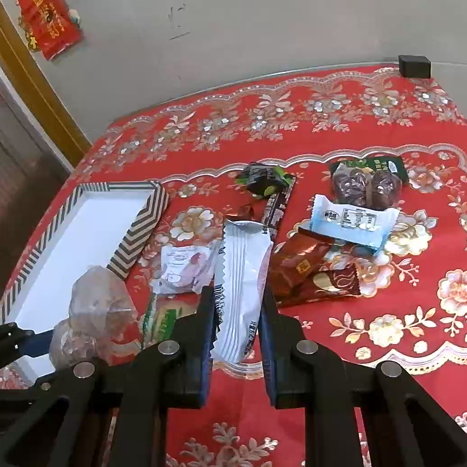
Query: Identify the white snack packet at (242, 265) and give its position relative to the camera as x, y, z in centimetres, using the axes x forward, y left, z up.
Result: (10.2, -0.3, -1.3)
